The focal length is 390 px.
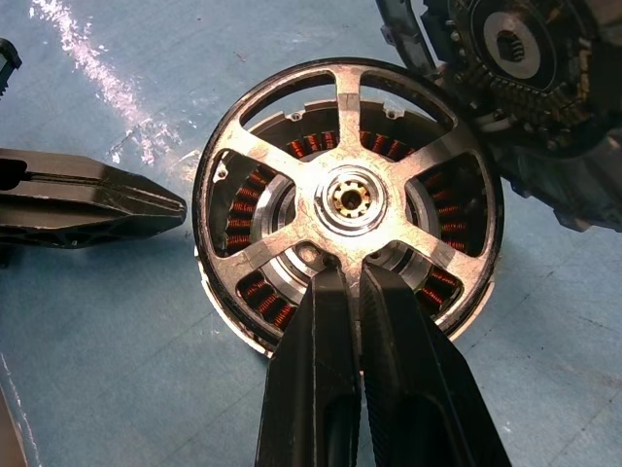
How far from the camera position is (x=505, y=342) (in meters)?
0.133

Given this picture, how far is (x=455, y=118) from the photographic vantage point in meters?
0.100

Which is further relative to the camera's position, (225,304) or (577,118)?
(225,304)

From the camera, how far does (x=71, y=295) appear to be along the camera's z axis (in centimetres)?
15.8

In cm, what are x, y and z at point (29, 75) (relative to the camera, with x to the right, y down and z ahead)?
(-16.1, -9.2, 22.2)

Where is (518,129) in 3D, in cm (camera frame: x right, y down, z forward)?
(5.4, -2.6, 9.7)

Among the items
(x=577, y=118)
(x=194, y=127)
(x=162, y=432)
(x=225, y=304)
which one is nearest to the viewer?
(x=577, y=118)

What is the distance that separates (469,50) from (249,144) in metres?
0.061

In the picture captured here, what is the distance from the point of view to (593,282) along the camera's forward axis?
139 millimetres

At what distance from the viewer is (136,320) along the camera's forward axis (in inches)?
5.90

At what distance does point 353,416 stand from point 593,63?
3.01 inches

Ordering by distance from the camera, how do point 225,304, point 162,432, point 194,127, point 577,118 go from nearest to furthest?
point 577,118 < point 225,304 < point 162,432 < point 194,127

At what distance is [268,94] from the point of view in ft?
0.350

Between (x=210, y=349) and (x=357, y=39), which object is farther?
(x=357, y=39)

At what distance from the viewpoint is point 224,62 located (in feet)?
0.686

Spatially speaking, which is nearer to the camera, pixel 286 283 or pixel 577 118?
pixel 577 118

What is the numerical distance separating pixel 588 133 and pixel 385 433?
0.072 metres

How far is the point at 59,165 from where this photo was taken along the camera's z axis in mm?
140

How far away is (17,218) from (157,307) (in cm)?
5.8

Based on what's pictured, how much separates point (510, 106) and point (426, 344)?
0.216ft

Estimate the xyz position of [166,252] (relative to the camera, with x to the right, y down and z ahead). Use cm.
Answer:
(-5.8, 0.8, 16.1)

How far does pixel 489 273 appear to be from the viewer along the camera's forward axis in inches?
3.78

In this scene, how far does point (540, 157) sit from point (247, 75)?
0.155 meters
